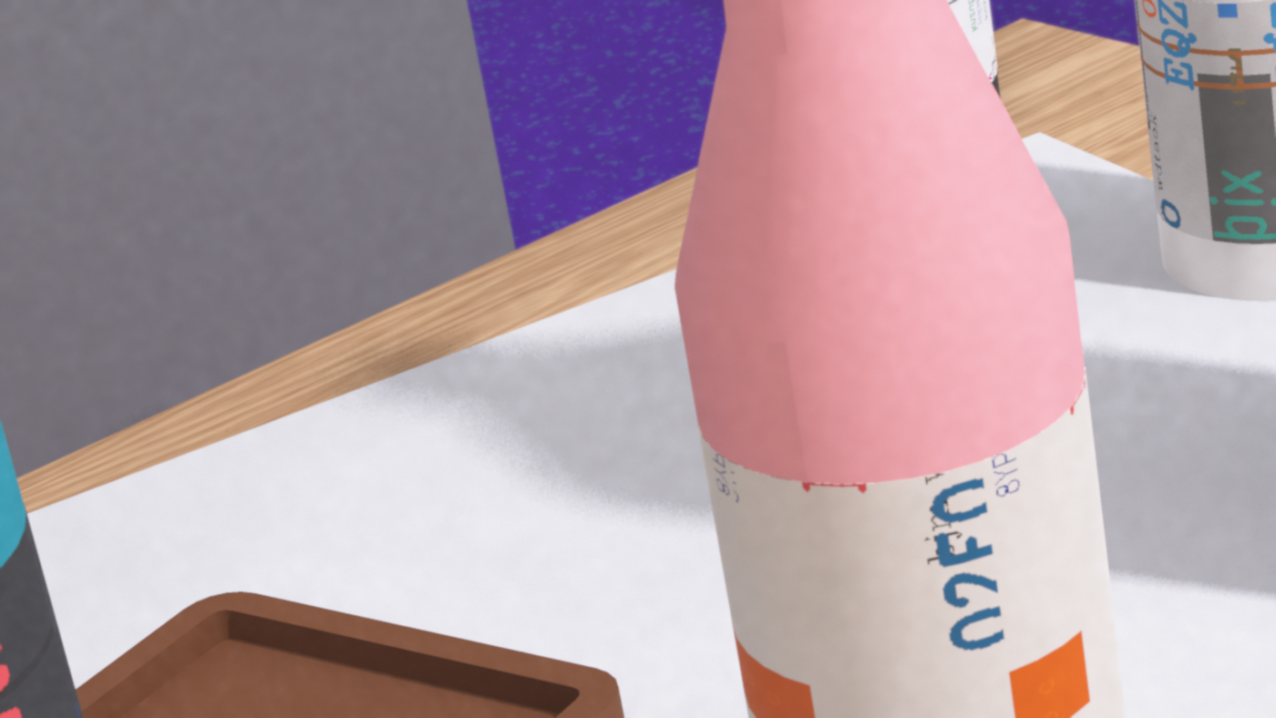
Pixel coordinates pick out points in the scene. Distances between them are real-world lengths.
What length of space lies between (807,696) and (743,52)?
0.101 metres

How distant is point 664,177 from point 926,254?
7.723 feet

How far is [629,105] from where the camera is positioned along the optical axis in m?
2.985

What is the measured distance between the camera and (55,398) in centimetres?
117.9

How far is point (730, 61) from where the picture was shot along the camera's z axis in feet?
1.547

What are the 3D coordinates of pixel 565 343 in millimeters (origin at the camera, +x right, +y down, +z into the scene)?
(-18, -4, 813)

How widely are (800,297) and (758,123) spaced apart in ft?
0.084

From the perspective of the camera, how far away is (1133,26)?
9.698ft

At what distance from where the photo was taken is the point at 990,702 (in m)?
0.491

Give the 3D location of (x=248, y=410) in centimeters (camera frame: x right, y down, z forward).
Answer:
(-9.8, 1.3, 81.3)

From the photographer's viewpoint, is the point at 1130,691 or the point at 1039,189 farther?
the point at 1130,691

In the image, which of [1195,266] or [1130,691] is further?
[1195,266]

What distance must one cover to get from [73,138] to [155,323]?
3.17 inches

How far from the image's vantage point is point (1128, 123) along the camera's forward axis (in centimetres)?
88.8

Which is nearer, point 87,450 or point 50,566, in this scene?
point 50,566

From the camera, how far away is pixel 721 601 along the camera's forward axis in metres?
0.683

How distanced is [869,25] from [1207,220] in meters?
0.326

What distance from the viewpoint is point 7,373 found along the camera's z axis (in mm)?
1165

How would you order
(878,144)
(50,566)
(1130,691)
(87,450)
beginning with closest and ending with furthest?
1. (878,144)
2. (1130,691)
3. (50,566)
4. (87,450)

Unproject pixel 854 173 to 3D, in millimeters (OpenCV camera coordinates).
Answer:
(31, -26, 462)

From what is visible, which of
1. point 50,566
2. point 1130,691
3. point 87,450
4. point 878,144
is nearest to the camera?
point 878,144

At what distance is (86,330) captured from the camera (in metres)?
1.180

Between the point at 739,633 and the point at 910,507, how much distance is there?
0.047m
